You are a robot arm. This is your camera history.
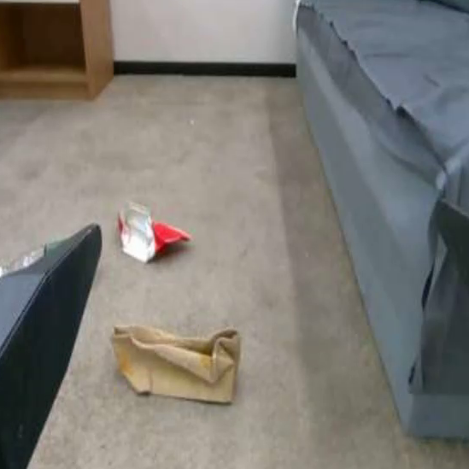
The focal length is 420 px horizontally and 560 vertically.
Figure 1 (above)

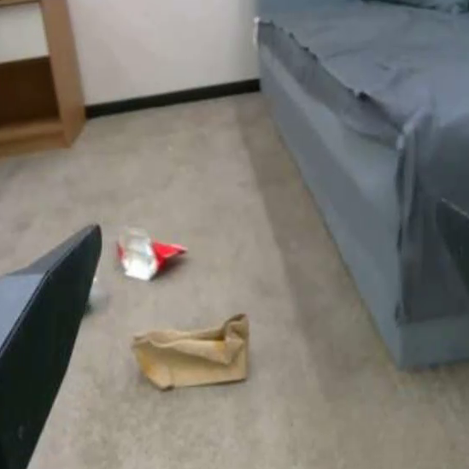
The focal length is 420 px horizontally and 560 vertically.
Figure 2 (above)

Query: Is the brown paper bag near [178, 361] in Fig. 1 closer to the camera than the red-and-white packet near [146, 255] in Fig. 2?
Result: yes
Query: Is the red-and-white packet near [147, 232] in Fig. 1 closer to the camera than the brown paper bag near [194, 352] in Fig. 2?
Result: no
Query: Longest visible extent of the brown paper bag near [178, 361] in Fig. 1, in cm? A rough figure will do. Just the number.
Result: 17
